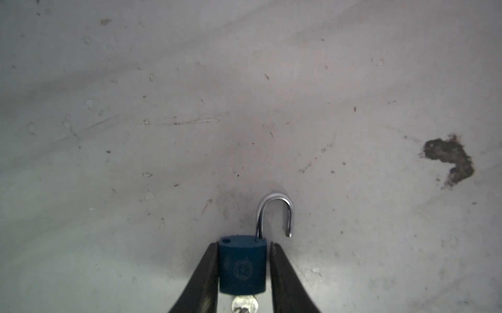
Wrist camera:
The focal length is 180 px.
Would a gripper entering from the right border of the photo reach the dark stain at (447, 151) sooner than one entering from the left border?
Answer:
yes
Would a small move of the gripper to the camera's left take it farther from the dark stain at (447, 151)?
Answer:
yes
